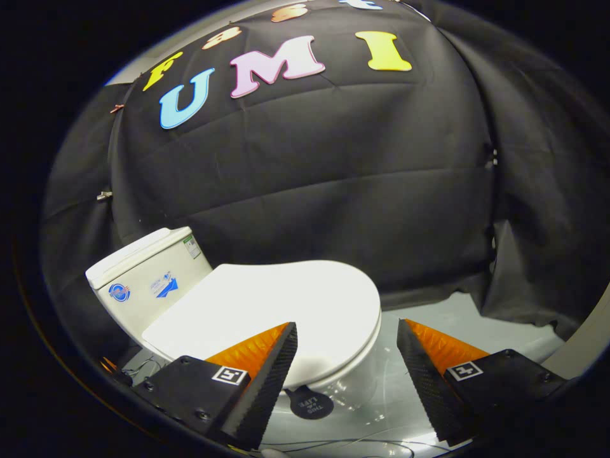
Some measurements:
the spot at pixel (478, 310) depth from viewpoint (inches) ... 22
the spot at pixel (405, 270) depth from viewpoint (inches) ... 28
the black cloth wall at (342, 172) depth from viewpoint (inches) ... 24
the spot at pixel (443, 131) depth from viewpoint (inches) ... 19
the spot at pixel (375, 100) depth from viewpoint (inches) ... 19
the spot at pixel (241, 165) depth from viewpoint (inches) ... 25
